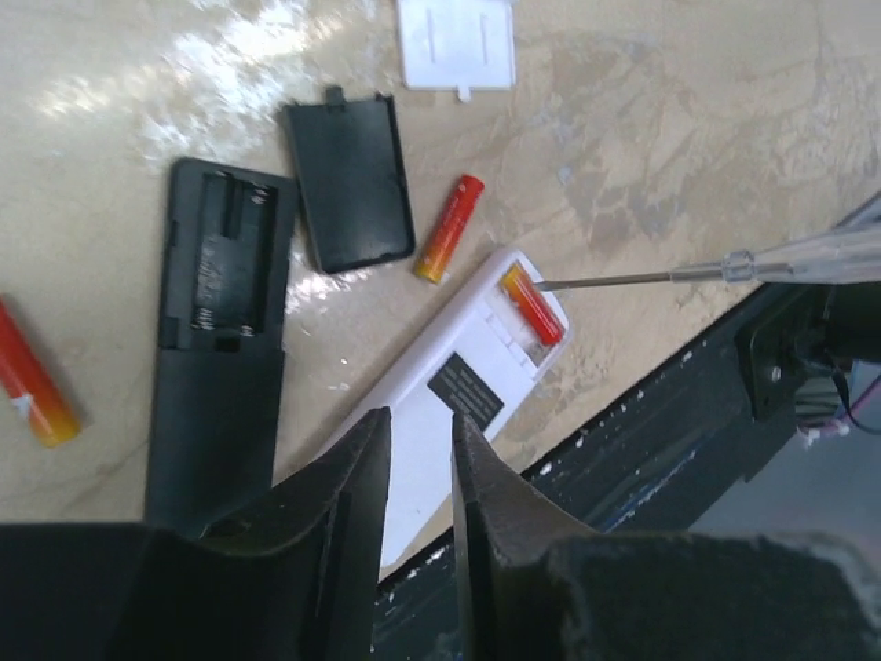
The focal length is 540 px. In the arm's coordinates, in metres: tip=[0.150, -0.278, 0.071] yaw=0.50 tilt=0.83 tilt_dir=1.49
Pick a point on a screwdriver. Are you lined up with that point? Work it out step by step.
Screwdriver: at (843, 255)
Spot straight below the gripper: (340, 374)
Error right in the image ≈ 0.079 m
Error up in the image ≈ 0.047 m
Image right, in the arm's axes = (cos(yaw), sin(yaw)) = (cos(0.50), sin(0.50)) = (0.878, 0.479)
Image up, in the arm's axes = (-sin(yaw), cos(yaw)) = (-0.479, 0.878)
Move = error right × image right + error up × image up = 0.079 × (0.878, 0.479) + 0.047 × (-0.479, 0.878) = (0.047, 0.079) m
Target = tip + move = (0.150, -0.278) + (0.047, 0.079) = (0.197, -0.199) m
Length of the move = √(0.047² + 0.079²) = 0.092 m
Lined up (within 0.02 m)? 0.092 ≥ 0.02, so no
